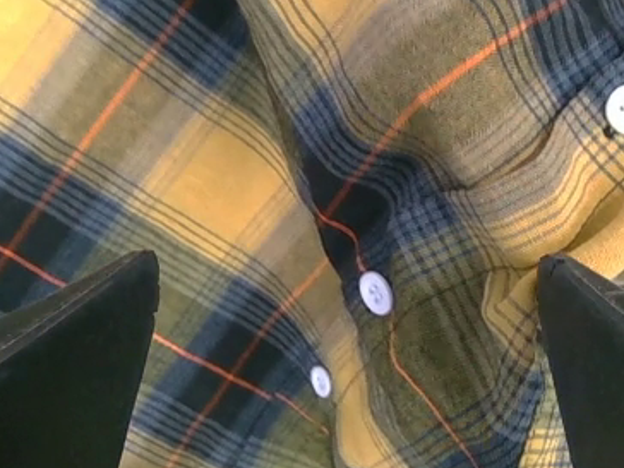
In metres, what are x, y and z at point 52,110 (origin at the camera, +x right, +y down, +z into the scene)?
(-0.092, -0.044, 0.244)

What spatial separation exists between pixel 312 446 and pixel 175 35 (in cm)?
18.7

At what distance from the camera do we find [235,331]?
11.34 inches

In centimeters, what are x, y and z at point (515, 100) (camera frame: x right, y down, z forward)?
(4.9, -3.2, 15.6)

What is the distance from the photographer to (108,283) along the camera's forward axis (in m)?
0.129

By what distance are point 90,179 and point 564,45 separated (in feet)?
0.575

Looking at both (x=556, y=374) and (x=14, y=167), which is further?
(x=14, y=167)

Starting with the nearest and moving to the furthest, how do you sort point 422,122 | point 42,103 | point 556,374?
point 556,374, point 422,122, point 42,103

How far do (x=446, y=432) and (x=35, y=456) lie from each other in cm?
10.6

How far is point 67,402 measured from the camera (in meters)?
0.112

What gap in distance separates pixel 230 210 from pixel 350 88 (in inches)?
4.35

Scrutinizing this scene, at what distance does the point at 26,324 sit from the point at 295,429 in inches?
8.48

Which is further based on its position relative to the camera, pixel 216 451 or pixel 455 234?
pixel 216 451

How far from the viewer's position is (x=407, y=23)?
0.155 metres

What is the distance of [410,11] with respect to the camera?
0.510 ft

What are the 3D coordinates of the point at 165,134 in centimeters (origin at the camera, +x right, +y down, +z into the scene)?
(-5.4, -3.7, 25.2)

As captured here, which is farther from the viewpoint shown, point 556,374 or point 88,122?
point 88,122

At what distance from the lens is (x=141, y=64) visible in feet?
0.792

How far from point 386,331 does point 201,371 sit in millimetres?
126

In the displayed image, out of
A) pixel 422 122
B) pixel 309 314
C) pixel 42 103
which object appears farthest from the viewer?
pixel 309 314

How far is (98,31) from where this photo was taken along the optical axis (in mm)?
235

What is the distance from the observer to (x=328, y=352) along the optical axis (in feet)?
0.868

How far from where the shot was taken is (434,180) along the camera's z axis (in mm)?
166
